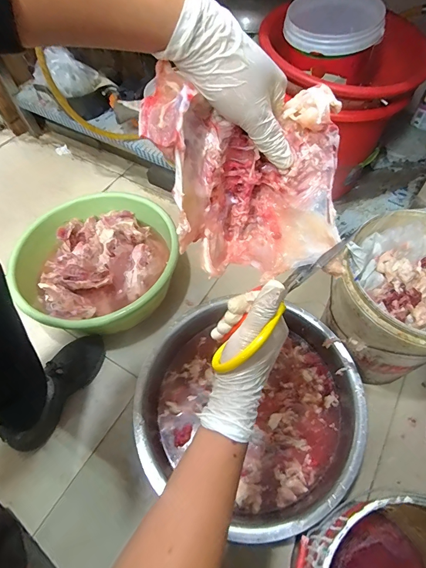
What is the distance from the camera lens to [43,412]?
781 mm

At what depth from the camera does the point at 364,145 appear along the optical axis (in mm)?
806

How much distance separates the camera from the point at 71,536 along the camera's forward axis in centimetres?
74.0

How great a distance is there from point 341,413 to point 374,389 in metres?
0.16

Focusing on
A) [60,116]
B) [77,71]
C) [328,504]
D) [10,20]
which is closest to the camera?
[10,20]

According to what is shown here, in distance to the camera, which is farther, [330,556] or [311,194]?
[330,556]

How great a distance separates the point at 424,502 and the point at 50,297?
89.0 cm

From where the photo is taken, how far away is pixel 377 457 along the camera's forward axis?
746 millimetres

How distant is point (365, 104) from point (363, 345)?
499 millimetres

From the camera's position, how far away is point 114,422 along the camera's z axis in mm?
839

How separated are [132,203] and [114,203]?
56 mm

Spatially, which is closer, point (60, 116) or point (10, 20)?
point (10, 20)

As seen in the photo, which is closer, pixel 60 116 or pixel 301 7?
pixel 301 7

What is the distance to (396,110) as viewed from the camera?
698 millimetres

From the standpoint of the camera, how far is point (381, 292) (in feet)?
2.07

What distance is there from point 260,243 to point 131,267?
66.1 centimetres

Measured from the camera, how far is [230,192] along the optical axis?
13.09 inches

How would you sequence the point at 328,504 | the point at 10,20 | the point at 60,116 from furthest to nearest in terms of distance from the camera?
the point at 60,116, the point at 328,504, the point at 10,20

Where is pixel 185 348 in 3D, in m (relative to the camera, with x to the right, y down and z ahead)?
(-0.066, 0.157, 0.834)

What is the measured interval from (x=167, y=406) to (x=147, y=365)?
0.10 m

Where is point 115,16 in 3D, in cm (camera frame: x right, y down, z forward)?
(-6.5, -18.1, 21.8)

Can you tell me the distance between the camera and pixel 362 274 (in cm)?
64.2

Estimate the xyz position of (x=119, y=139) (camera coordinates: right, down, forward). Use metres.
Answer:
(-0.305, -0.475, 1.081)
